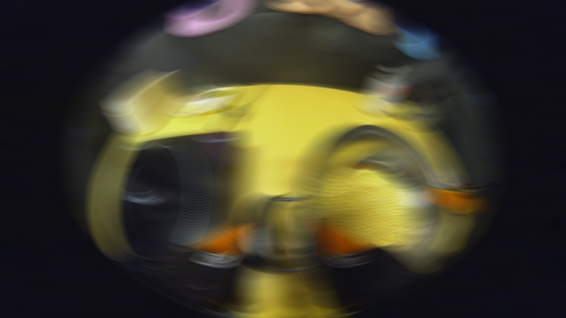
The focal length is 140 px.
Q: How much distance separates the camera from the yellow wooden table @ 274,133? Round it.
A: About 26 centimetres.
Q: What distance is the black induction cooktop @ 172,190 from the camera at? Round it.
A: About 13 centimetres.
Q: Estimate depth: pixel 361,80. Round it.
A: About 36 centimetres.
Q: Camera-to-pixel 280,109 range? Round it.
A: About 30 centimetres.
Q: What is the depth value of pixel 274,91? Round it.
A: About 36 centimetres.
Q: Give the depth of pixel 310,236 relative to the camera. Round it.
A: About 11 centimetres.
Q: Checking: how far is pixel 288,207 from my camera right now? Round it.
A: About 18 centimetres.
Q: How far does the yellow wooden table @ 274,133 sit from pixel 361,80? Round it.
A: About 40 centimetres.
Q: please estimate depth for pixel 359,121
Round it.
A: About 30 centimetres.
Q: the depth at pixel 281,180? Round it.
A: About 20 centimetres.
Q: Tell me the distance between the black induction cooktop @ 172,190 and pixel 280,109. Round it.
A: About 28 centimetres.
